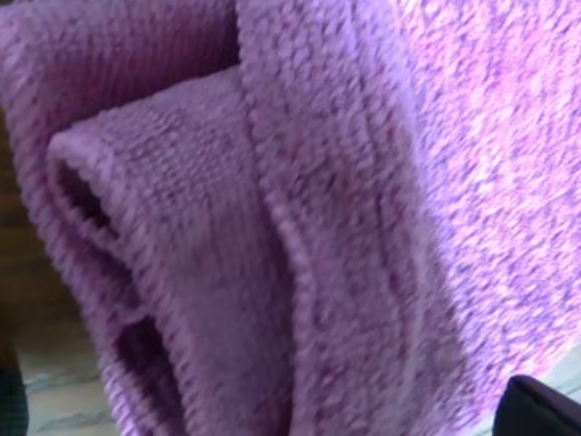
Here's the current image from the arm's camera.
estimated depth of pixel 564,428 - 0.077 meters
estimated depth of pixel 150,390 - 0.084 meters
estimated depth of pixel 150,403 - 0.084 meters
